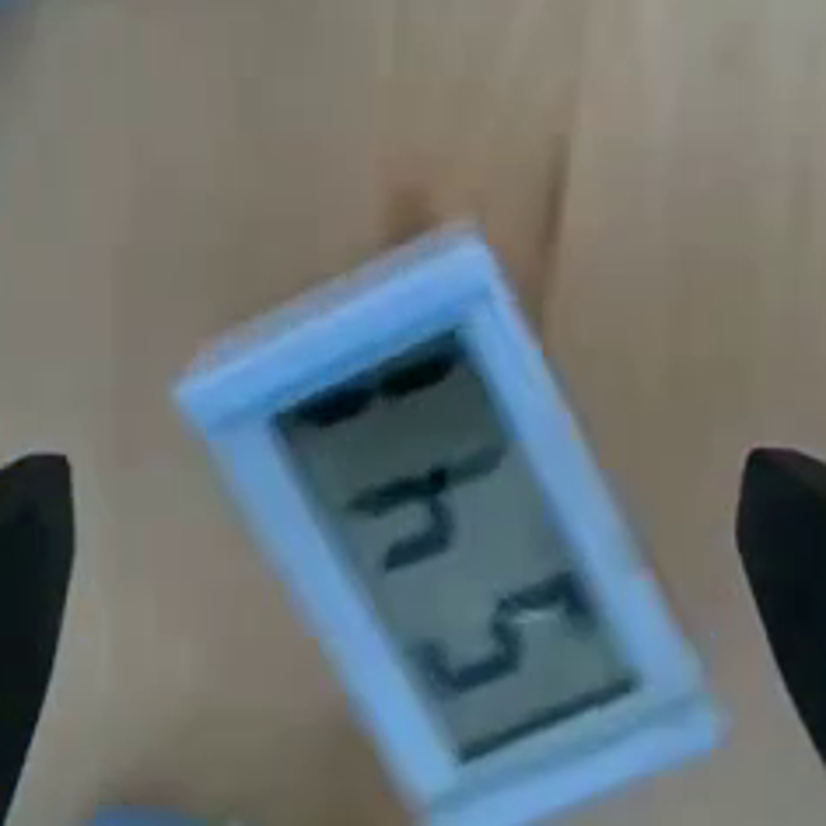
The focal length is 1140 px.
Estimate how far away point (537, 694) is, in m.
0.12
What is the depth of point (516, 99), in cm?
12.1
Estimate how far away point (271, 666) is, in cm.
13.9
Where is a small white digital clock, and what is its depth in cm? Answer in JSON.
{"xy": [376, 407], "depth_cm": 11.7}
